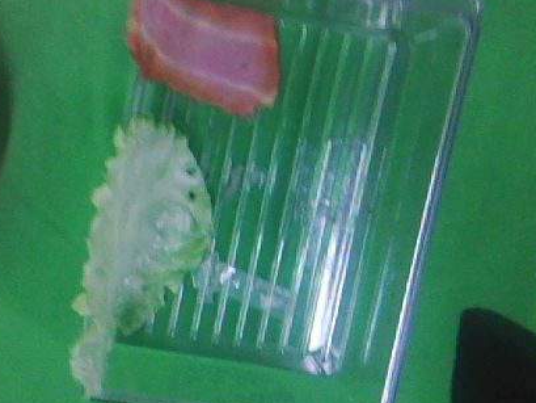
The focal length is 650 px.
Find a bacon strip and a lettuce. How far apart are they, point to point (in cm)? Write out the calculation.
Bacon strip: at (211, 50), depth ~ 30.2 cm
Lettuce: at (151, 236), depth ~ 30.2 cm
Offset in the image plane ~ 9.0 cm
Depth offset = 30.2 - 30.2 = 0.0 cm
Straight-line distance = sqrt(offset in the image plane**2 + depth offset**2) = sqrt(9.0**2 + 0.0**2) = 9.0 cm
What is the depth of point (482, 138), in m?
0.32
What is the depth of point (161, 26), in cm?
26.6
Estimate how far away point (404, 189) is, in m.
0.32
